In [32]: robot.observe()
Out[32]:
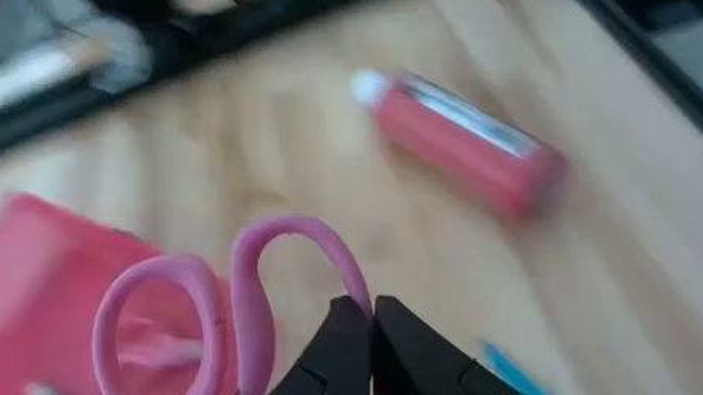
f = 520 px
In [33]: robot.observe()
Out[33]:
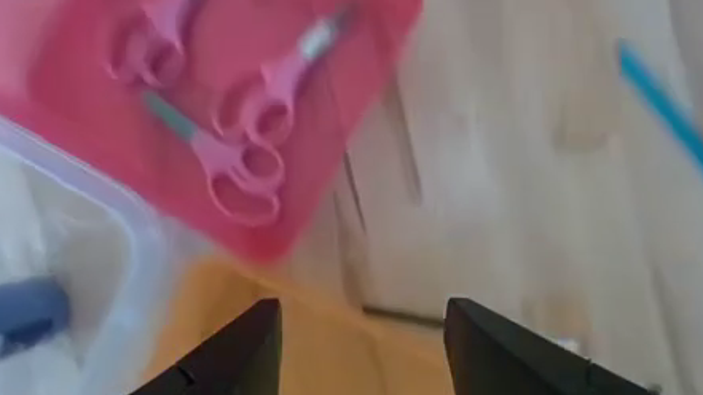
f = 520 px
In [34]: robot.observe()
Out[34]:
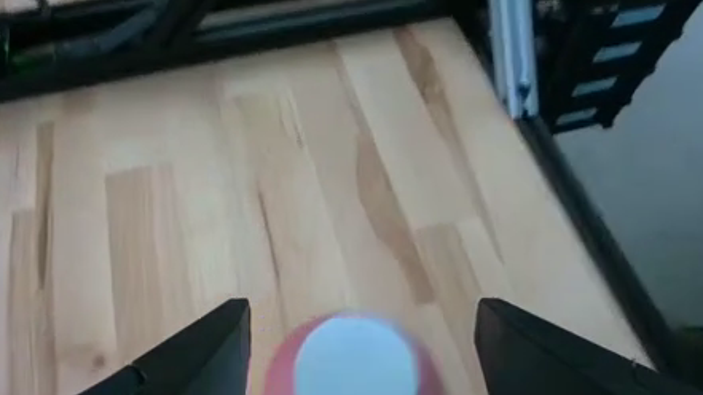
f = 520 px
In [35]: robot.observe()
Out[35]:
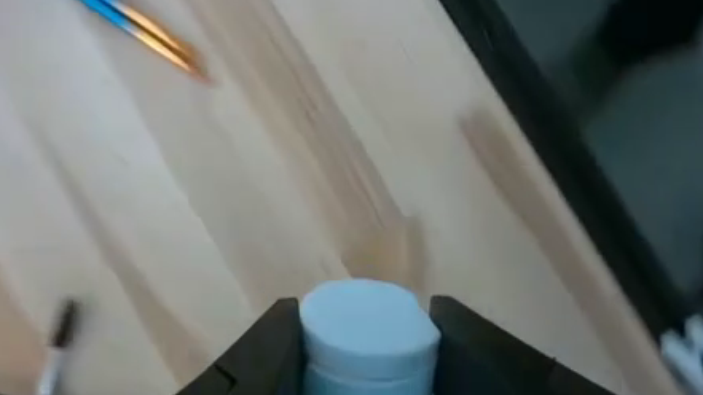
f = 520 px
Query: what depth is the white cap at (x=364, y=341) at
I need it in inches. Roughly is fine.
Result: roughly 3 inches
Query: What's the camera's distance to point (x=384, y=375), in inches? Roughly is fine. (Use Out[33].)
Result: roughly 14 inches
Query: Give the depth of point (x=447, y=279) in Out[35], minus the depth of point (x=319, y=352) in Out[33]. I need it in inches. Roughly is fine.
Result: -5 inches
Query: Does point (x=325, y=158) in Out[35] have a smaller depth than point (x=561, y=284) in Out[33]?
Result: yes
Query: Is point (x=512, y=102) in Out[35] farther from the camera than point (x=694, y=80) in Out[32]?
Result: no
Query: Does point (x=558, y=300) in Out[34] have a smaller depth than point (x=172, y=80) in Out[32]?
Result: yes
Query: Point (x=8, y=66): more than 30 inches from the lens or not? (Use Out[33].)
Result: no
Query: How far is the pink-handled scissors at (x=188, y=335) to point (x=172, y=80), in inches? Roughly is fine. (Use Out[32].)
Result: roughly 12 inches
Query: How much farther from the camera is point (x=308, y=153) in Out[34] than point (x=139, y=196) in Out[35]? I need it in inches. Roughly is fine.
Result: 5 inches
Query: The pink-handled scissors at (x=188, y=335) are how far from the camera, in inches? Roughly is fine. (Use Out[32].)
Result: roughly 14 inches
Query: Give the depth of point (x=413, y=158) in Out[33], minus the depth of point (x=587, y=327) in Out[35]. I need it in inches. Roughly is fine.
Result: 5 inches
